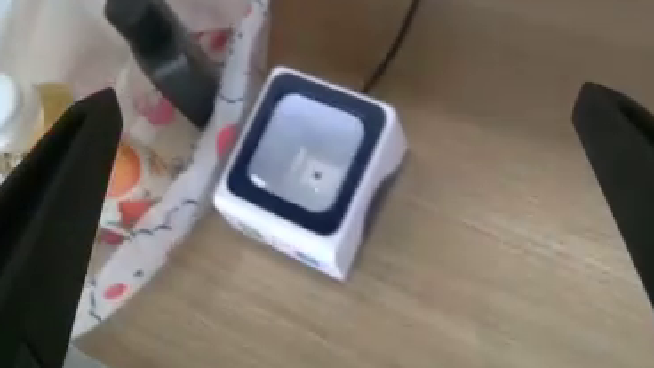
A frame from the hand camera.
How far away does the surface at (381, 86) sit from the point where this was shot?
435 mm.
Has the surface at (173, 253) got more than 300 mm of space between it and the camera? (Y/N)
Y.
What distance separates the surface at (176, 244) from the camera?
416 mm.
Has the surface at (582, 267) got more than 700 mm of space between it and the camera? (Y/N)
N.
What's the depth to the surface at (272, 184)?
373 mm.
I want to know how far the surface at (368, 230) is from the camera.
400 mm.
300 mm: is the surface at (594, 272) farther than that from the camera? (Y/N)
Y.
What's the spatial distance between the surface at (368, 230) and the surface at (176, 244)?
138 mm.
